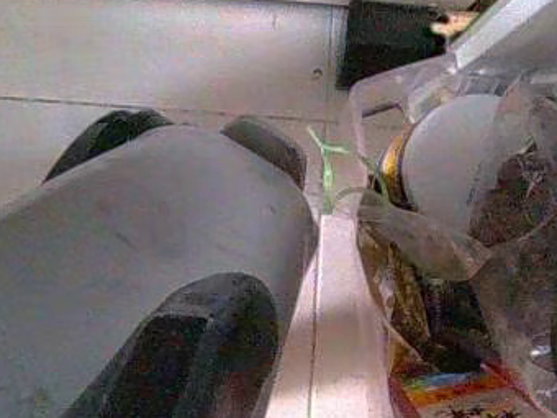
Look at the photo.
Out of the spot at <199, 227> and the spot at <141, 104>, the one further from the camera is the spot at <141, 104>.
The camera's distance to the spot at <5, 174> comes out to 56.0 cm.
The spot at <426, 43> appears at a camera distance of 51.6 cm.
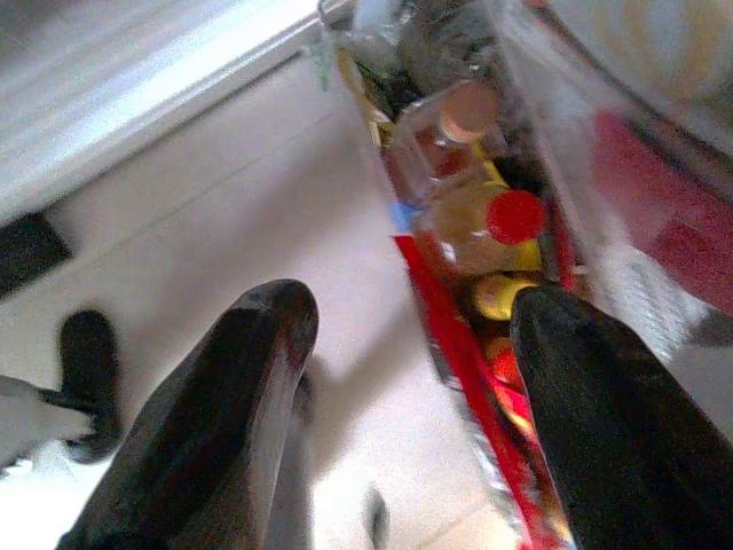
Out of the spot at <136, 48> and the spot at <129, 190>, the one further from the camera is the spot at <129, 190>.
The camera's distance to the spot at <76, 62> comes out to 52.9 cm.
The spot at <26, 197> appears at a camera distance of 58.2 cm.
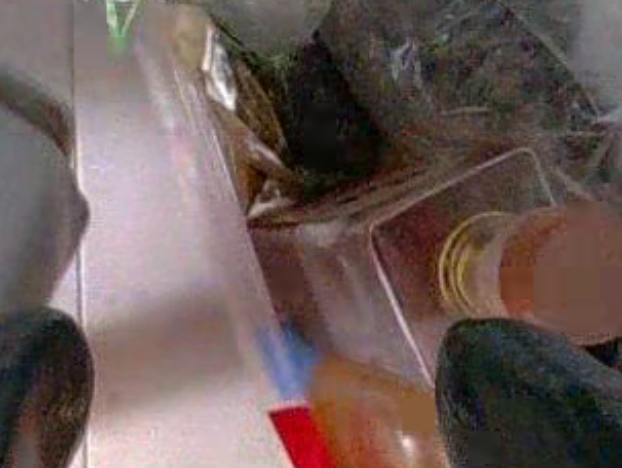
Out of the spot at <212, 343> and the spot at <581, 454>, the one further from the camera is the spot at <212, 343>.
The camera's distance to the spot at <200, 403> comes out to 55.8 cm.
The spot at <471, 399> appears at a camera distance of 9.7 cm.
